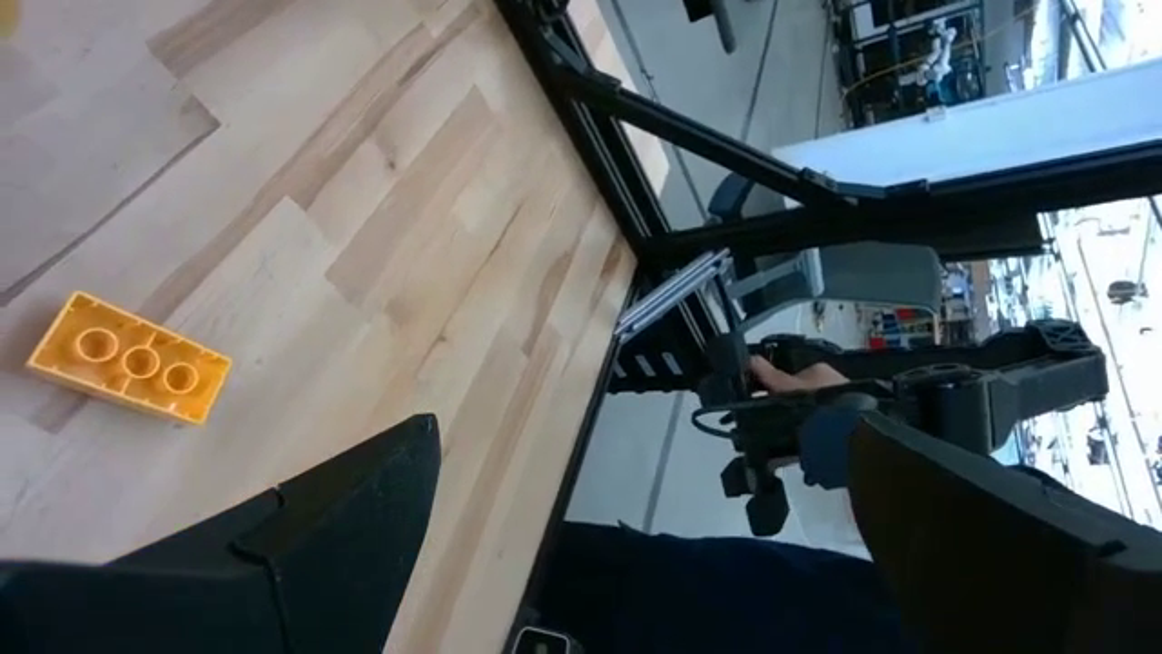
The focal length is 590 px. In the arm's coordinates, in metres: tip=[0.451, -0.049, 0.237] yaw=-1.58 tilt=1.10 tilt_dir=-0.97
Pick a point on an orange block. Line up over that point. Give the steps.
Orange block: pixel (106, 353)
Where the gripper would land: (100, 439)
Gap right in the image ≈ -0.008 m
Gap up in the image ≈ 0.033 m
Image right, in the arm's axes = (cos(yaw), sin(yaw)) = (cos(-1.58), sin(-1.58)) = (-0.009, -1.000)
Image up, in the arm's axes = (-sin(yaw), cos(yaw)) = (1.000, -0.009)
Move = gap right * image right + gap up * image up = -0.008 * (-0.009, -1.000) + 0.033 * (1.000, -0.009) = (0.033, 0.008) m
New position = tip + move = (0.451, -0.049) + (0.033, 0.008) = (0.484, -0.041) m
Length of the move = sqrt(0.033^2 + 0.008^2) = 0.034 m
Already lined up (within 0.02 m)? 0.034 >= 0.02, so no
